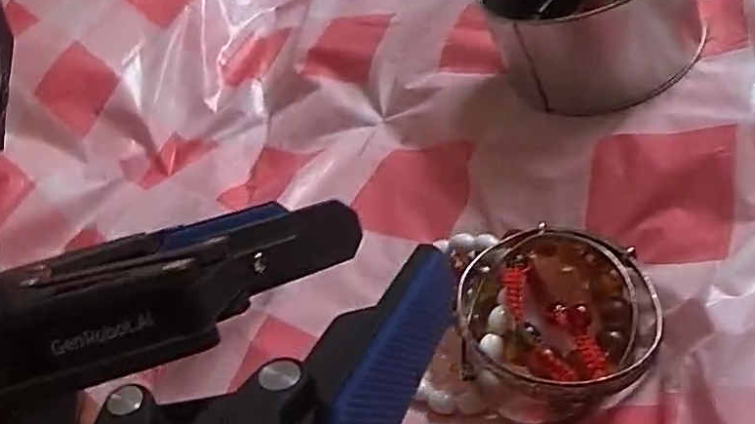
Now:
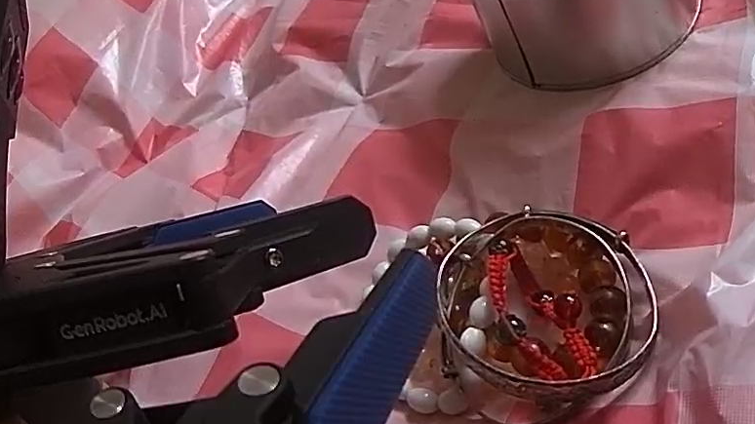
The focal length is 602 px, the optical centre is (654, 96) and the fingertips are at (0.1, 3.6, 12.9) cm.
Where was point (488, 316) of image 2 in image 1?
[506, 324]
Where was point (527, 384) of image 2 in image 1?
[541, 385]
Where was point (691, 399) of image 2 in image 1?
[690, 398]
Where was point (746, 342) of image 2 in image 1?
[742, 348]
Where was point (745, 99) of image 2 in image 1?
[745, 126]
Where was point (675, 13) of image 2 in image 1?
[682, 43]
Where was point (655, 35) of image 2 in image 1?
[663, 64]
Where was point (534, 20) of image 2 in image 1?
[548, 49]
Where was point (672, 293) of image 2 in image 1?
[675, 305]
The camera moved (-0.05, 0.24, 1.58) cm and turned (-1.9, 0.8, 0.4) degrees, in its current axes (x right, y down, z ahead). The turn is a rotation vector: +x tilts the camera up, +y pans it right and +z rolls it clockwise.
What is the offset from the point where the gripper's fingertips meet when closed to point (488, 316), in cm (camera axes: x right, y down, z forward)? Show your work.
In image 1: (506, 324)
Lens distortion: too large to triangulate
Depth by eye ≈ 15.8 cm
Right of the camera ≈ -4.7 cm
Down from the camera ≈ 6.2 cm
Offset = (right, down, depth) − fingertips = (-4.7, 6.2, 15.8) − (0.1, 3.6, 12.9) = (-4.8, 2.6, 2.9) cm
Between the fingers? no
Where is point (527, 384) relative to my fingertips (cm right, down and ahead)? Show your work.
In image 1: (541, 385)
Lens distortion: too large to triangulate
Depth by eye ≈ 14.0 cm
Right of the camera ≈ -3.3 cm
Down from the camera ≈ 7.4 cm
Offset = (right, down, depth) − fingertips = (-3.3, 7.4, 14.0) − (0.1, 3.6, 12.9) = (-3.4, 3.8, 1.1) cm
Between the fingers? no
